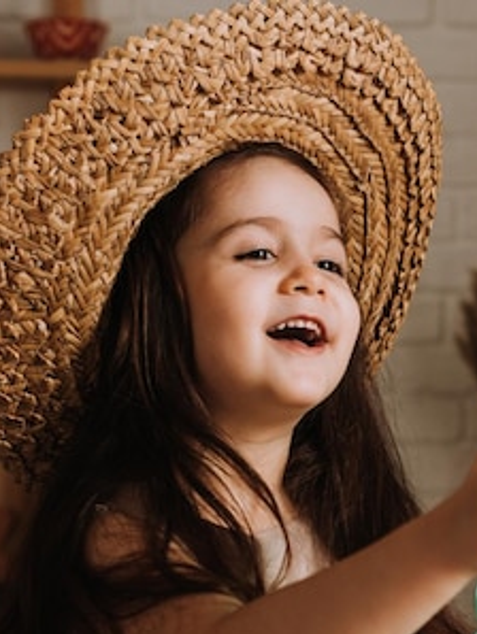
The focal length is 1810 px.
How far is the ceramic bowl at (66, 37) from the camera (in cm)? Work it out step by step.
Edge pixels: (24, 29), (107, 32)
Actual size ≈ 11.2 cm
Size in the image = sqrt((107 - 24)^2 + (32 - 29)^2) = 83 px
Depth = focal length * actual size / size in the image = 1810 * 11.2 / 83 = 244.2 cm
